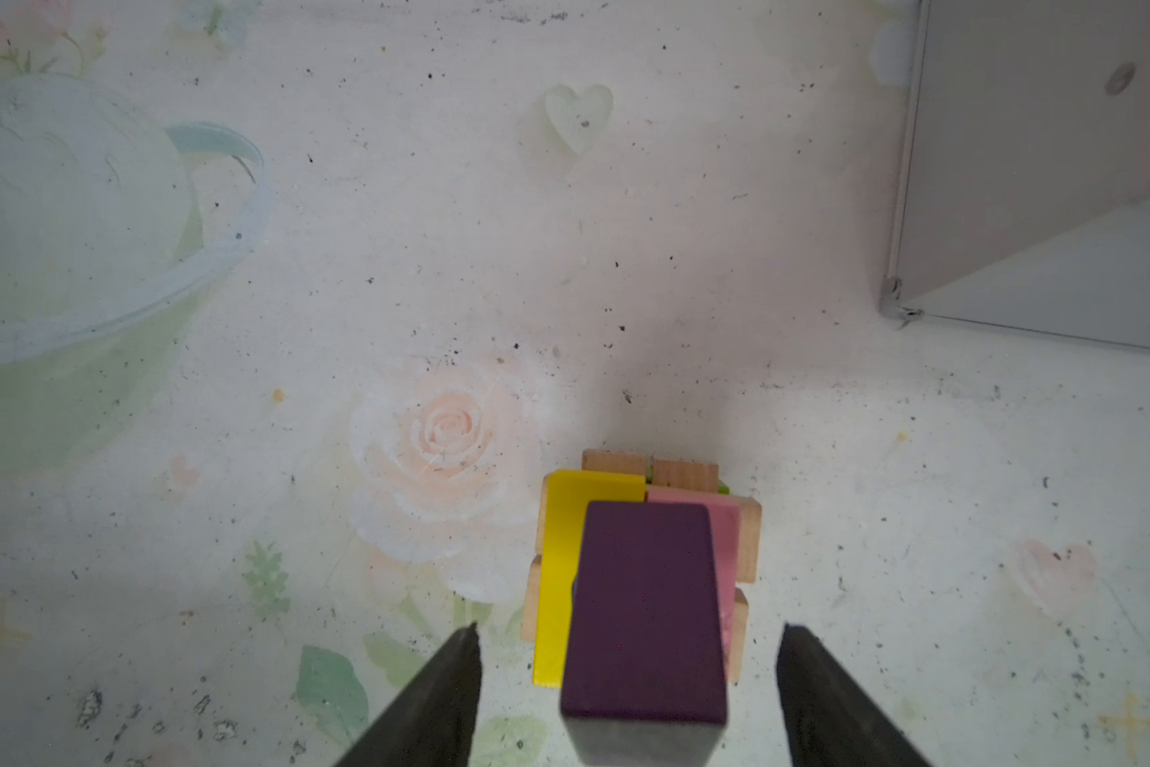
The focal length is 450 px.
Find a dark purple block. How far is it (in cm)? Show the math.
Position in the image: (644, 686)
Edge pixels: (570, 633), (720, 637)
Size in pixels = sqrt((720 - 570)^2 + (637 - 633)^2) = 150 px
Physical size: about 2.9 cm
Distance = focal length * physical size / size in pixels = 450 * 2.9 / 150 = 8.7 cm
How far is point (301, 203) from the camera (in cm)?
22.4
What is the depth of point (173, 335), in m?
0.225
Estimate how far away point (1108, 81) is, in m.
0.110
